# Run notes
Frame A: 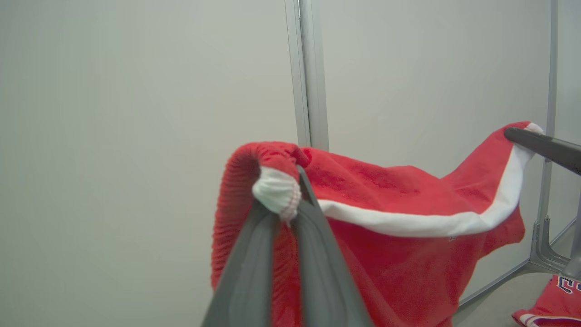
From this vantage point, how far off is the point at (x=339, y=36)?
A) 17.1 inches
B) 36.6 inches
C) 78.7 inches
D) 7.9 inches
A)
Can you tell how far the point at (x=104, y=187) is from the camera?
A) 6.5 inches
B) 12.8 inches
B)
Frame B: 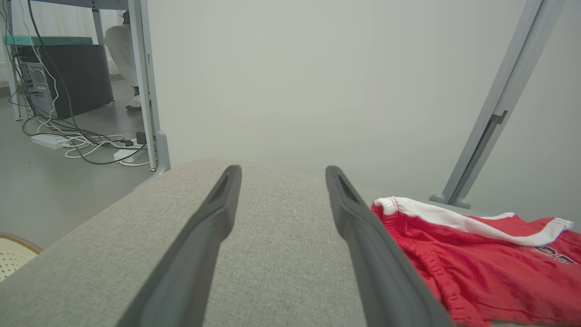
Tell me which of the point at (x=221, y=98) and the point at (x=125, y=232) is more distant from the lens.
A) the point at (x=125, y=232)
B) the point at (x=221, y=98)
B)
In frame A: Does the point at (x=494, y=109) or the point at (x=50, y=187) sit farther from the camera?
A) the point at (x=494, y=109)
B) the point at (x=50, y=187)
A)
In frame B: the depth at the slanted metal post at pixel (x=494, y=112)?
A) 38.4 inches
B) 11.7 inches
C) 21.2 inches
C)
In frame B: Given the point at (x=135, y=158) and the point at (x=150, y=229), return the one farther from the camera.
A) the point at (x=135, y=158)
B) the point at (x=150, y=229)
A)
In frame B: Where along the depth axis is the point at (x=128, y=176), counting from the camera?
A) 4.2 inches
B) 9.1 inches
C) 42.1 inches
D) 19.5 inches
C)
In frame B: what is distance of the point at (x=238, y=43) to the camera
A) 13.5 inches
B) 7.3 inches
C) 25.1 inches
C)
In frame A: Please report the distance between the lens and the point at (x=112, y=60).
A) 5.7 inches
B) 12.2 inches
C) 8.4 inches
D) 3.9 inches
B)
